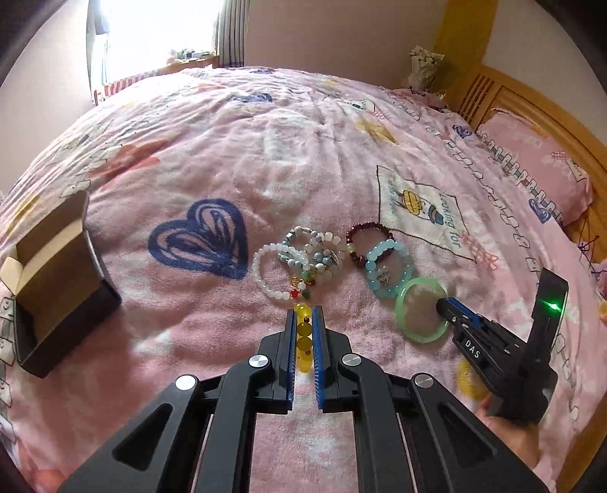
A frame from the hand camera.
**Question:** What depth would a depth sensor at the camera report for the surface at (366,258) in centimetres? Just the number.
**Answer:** 26.5

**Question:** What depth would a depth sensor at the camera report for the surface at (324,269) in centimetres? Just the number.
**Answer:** 25.6

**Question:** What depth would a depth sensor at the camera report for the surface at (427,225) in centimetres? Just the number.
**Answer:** 32.7

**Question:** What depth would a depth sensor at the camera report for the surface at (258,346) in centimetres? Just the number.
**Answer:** 19.6

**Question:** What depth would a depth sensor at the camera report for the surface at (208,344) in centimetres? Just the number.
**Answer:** 18.6

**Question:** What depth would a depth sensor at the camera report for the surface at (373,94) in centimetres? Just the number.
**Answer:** 84.3

